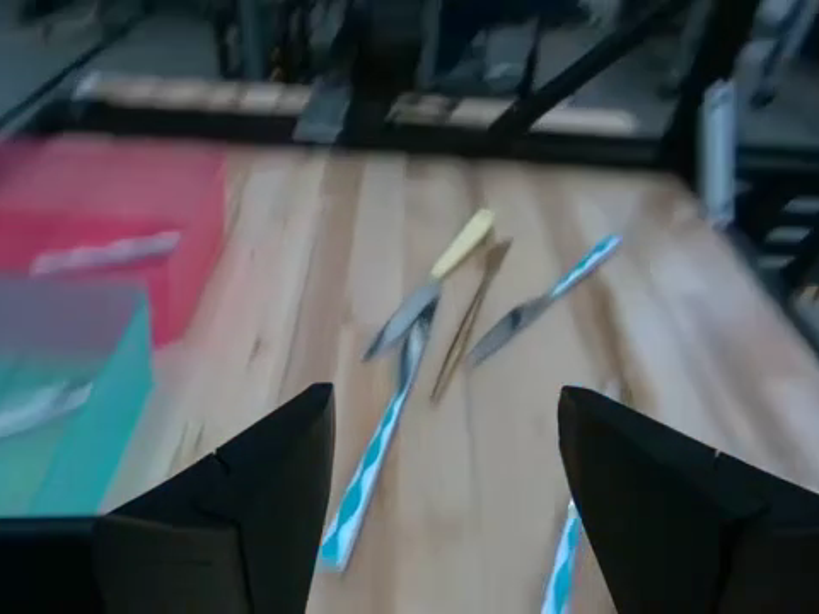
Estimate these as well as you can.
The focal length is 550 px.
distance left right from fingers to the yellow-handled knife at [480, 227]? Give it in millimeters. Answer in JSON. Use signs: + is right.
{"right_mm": 66}
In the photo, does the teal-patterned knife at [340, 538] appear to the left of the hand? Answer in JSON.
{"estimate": true}
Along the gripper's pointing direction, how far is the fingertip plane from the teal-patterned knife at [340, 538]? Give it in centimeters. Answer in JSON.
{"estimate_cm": 12.4}
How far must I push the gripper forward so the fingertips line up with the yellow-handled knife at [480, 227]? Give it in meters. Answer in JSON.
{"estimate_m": 0.414}
